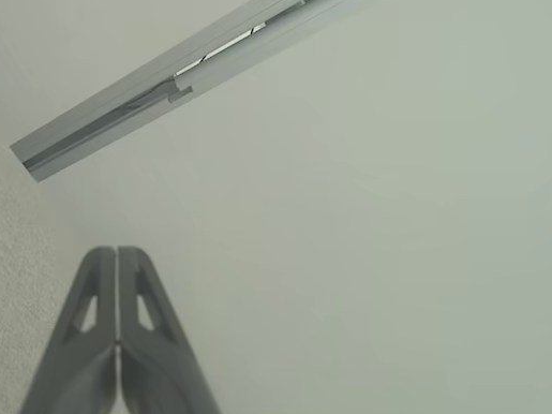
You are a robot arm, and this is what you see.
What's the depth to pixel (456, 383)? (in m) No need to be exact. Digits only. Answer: 1.08
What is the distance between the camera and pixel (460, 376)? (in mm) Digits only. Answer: 1070
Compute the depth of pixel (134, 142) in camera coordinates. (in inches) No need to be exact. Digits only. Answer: 28
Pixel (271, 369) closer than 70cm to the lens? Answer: No.
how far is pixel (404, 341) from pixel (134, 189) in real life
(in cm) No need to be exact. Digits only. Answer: 56
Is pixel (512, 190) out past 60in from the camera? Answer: No.
